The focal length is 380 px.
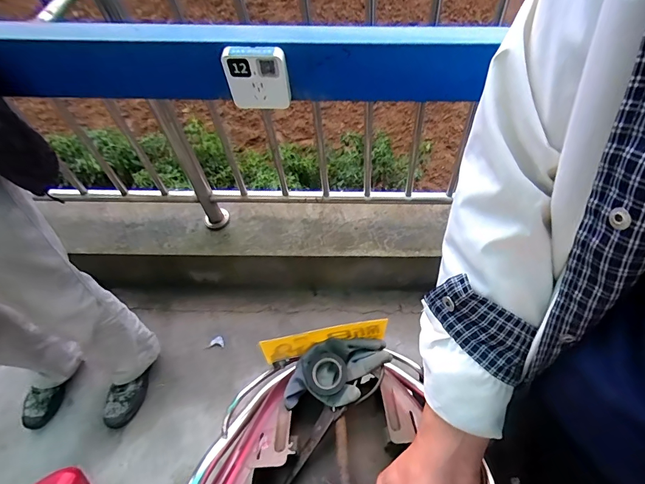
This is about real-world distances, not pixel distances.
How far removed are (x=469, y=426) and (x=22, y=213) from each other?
0.760m

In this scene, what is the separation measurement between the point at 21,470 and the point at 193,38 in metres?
1.127

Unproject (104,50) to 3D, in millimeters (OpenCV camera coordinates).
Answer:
(-299, -265, 555)

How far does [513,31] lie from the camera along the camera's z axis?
246 mm

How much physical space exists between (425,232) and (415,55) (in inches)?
28.85

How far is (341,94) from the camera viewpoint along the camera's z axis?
592 millimetres

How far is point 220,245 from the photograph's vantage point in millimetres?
1189

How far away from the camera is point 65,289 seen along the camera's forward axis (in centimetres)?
80.0

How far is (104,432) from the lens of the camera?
1.042 m

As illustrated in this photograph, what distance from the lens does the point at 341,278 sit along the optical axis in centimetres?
129.5

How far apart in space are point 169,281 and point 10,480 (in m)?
0.603

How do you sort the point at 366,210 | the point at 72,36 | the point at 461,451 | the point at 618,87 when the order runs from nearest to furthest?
1. the point at 618,87
2. the point at 461,451
3. the point at 72,36
4. the point at 366,210

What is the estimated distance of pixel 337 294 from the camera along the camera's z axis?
1286 mm

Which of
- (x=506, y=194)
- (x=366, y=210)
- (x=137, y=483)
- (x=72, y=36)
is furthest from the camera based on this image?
(x=366, y=210)

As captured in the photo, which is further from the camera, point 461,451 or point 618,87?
point 461,451

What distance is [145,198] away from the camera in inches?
45.06

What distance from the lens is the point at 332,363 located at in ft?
2.047

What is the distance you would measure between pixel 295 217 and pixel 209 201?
28.0cm

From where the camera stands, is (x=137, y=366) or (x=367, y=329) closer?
(x=367, y=329)

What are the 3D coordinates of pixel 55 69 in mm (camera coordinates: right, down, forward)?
(-375, -244, 573)

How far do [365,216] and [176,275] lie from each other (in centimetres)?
63.6

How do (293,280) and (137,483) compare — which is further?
(293,280)

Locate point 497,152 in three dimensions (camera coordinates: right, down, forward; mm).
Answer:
(126, -64, 259)
